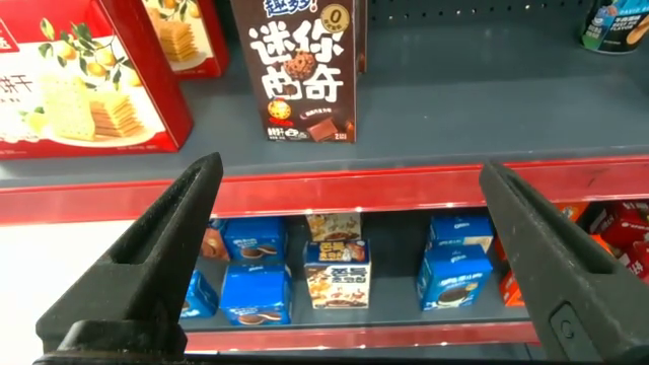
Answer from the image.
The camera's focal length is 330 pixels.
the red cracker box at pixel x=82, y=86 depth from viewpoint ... 27 cm
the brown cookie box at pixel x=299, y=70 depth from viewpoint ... 26 cm
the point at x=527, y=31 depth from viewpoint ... 45 cm
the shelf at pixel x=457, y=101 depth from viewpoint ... 35 cm
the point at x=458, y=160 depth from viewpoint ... 30 cm
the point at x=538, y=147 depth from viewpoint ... 30 cm
